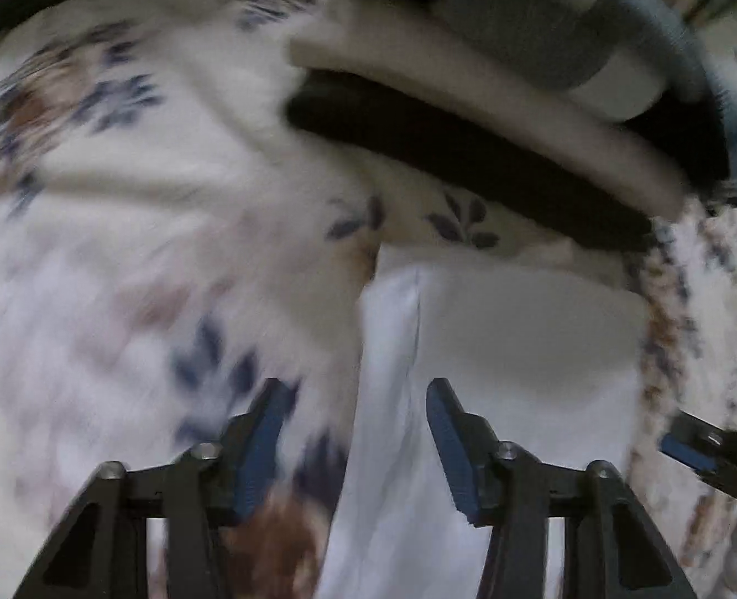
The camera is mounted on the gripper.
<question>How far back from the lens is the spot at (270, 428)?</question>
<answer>about 93 mm</answer>
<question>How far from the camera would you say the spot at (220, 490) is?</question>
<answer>about 62 mm</answer>
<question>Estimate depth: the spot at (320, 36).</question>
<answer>about 148 mm</answer>
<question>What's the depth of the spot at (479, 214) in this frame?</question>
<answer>about 223 mm</answer>
